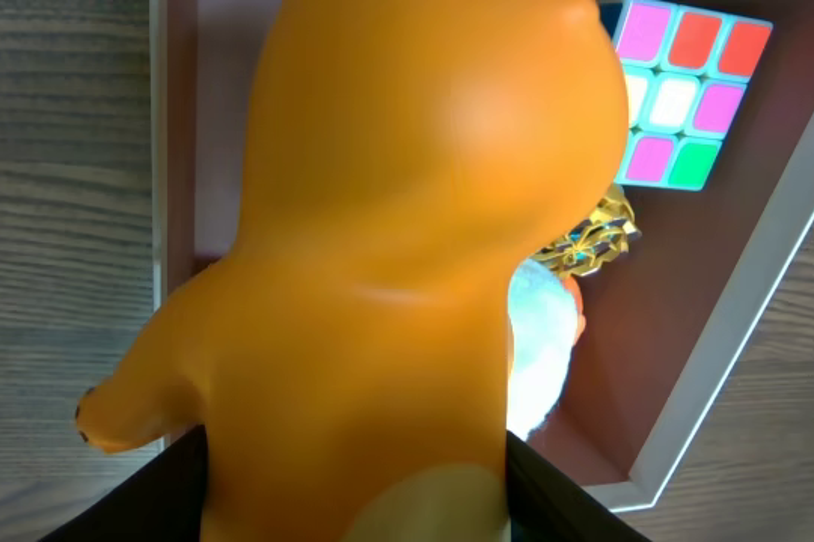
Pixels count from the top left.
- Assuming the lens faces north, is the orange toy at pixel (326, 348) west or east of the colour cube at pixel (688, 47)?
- west
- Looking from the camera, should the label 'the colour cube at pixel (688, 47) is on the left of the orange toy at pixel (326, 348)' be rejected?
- yes
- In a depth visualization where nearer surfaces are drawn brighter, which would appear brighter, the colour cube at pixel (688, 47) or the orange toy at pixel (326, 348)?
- the orange toy
